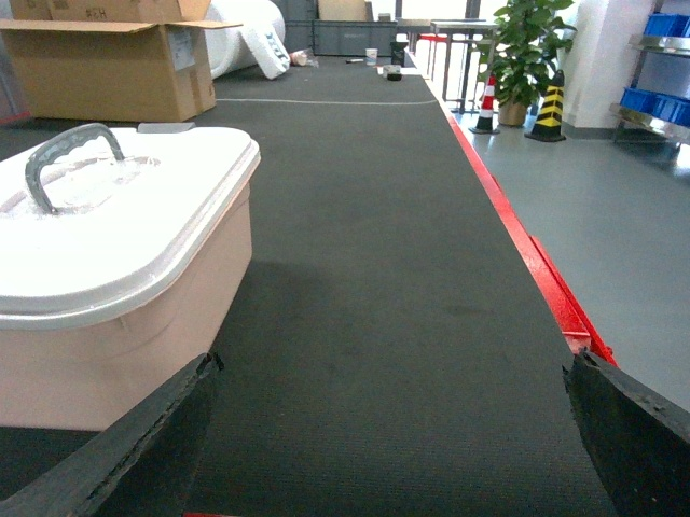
Looking at the image, how far left or right of the fingertips is the red strip at (580, 334) (centimeters)? Answer in JSON. Use signs: + is right. Answer: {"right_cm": 22.3}
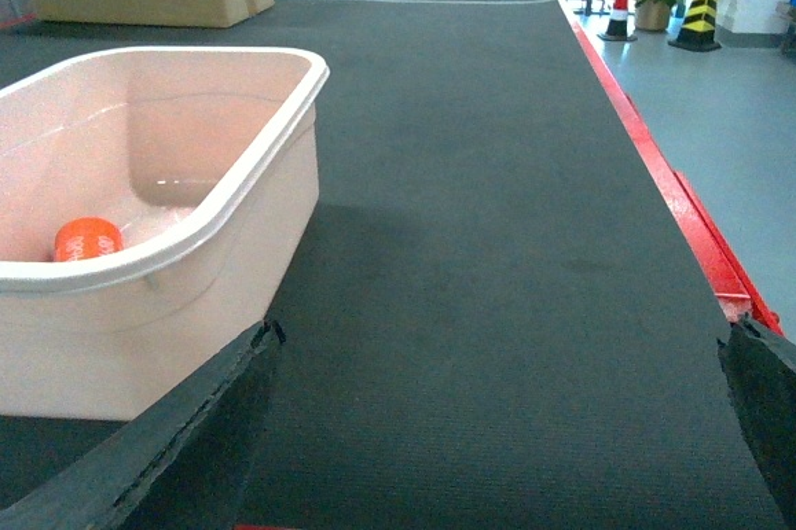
Looking at the image, how far left or right of the fingertips is the red strip at (737, 295) (centimeters)? Answer in JSON. Use signs: + is right. Answer: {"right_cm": 22.1}
